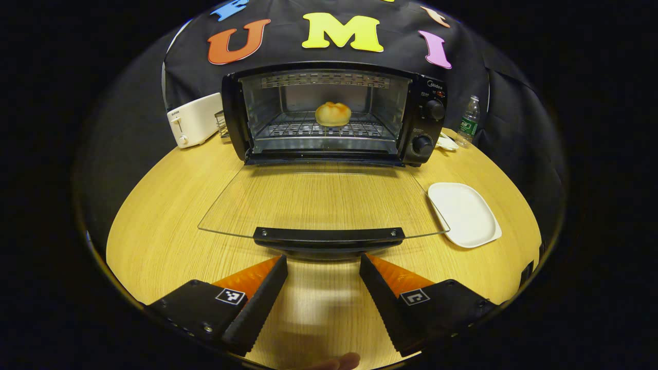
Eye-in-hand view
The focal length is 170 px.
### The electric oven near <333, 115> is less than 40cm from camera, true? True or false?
True

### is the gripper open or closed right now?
It's open.

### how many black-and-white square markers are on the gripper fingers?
There are two markers, one on each finger.

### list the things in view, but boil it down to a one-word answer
Kitchenware

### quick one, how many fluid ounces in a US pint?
There are 16 US fluid ounces in a US pint.

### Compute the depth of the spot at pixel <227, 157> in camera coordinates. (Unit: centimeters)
30.8cm

